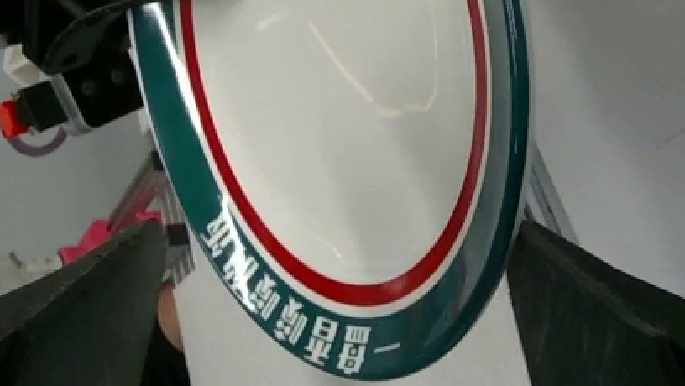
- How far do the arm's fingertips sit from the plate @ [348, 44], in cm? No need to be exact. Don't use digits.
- seven centimetres
